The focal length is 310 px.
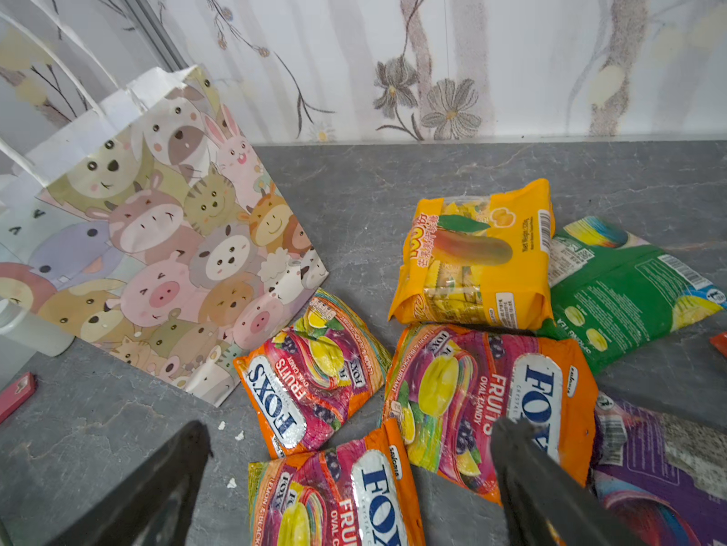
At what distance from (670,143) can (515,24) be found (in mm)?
240

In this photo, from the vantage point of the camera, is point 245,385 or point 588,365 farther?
point 245,385

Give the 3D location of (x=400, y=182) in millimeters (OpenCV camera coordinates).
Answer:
(59, -139, 505)

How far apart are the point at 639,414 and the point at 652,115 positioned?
1.289 ft

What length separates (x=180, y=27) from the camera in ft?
2.009

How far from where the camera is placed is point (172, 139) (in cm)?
22.8

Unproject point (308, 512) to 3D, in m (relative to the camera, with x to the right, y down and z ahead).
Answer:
(-0.045, 0.180, 0.253)

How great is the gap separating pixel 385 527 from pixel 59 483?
42.1cm

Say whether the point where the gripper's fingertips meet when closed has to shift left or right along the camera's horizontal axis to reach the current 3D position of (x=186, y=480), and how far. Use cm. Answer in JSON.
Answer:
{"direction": "left", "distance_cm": 4.1}

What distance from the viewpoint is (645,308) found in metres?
0.277

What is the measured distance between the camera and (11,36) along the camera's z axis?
460 mm

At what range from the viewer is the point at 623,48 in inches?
15.35

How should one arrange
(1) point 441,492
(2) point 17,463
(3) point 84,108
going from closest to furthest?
(1) point 441,492 < (2) point 17,463 < (3) point 84,108

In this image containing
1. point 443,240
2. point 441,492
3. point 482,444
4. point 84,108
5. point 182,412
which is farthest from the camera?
point 84,108

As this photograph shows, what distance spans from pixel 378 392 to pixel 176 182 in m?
0.266

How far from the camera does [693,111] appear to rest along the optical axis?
0.407m

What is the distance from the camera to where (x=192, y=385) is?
1.059 feet

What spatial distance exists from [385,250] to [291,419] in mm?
233

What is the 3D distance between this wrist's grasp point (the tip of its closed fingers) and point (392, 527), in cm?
19.4

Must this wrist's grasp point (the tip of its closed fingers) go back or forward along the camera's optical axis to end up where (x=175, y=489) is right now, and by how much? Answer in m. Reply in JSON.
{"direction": "back", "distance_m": 0.019}

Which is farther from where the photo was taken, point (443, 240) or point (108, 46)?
point (108, 46)

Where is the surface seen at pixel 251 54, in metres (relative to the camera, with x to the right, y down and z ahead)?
(-0.228, -0.415, 0.597)

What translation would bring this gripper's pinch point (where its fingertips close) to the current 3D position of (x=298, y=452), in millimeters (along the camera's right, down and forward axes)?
(-57, 113, 203)

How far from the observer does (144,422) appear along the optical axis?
1.261ft

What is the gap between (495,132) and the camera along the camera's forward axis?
52.4 cm

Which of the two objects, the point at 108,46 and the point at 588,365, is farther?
the point at 108,46

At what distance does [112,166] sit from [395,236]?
32.6 centimetres
